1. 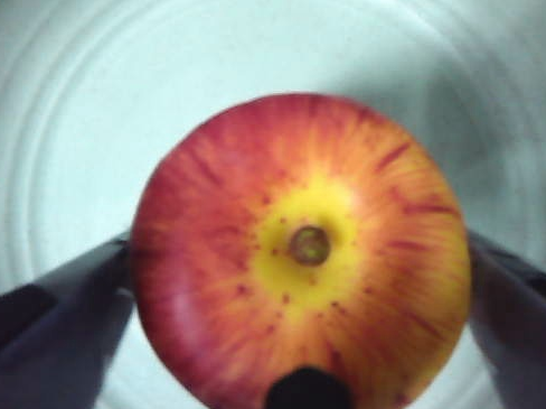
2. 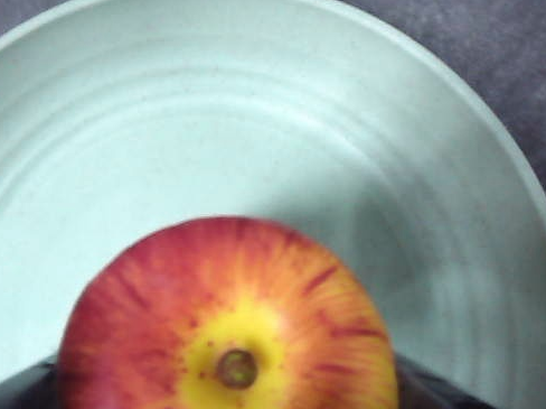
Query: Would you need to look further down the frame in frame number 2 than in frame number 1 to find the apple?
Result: yes
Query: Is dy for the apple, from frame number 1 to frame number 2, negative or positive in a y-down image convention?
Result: positive
